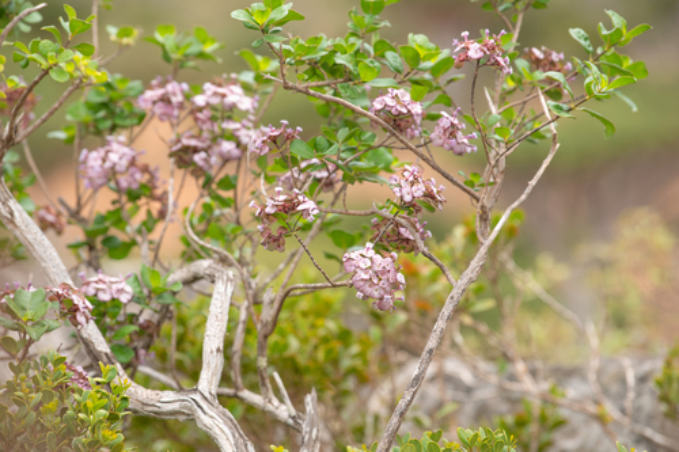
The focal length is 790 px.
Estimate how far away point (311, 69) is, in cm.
52.2
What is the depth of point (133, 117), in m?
0.642
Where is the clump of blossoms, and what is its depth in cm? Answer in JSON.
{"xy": [116, 167], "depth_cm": 59.9}
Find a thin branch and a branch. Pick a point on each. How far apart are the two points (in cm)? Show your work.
Thin branch: pixel (216, 334), depth ≈ 52.2 cm
Branch: pixel (383, 125), depth ≈ 47.9 cm
Offset across the image ≈ 17.2 cm
Depth offset = 52.2 - 47.9 = 4.3 cm
Total distance = sqrt(offset across the image^2 + depth offset^2) = sqrt(17.2^2 + 4.3^2) = 17.7 cm
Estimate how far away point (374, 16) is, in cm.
53.2
